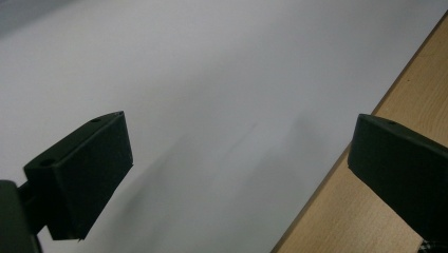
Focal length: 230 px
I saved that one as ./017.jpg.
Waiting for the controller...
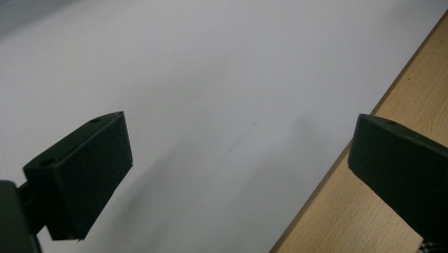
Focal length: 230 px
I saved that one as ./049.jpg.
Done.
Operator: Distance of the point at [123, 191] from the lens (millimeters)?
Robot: 114mm.
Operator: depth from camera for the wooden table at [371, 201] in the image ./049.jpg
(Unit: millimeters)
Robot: 126mm.
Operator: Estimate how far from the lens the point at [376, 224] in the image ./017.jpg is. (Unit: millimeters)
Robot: 122mm.
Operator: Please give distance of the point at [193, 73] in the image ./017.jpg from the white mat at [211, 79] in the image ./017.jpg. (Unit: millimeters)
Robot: 13mm.
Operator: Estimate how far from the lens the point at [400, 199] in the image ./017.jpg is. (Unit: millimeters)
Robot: 72mm.
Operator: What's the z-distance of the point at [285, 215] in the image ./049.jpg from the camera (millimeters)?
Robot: 111mm.
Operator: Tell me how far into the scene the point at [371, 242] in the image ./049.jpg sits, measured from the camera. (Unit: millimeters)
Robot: 117mm.
